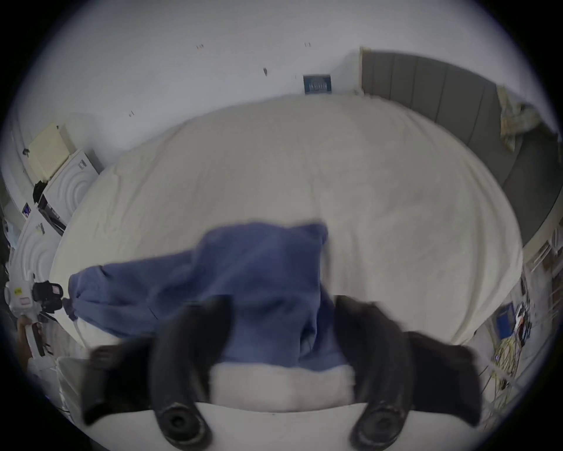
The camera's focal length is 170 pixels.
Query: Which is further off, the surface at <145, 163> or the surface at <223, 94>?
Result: The surface at <223, 94>
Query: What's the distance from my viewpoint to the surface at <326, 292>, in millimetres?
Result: 177 mm
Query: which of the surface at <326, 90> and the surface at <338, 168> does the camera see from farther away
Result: The surface at <326, 90>
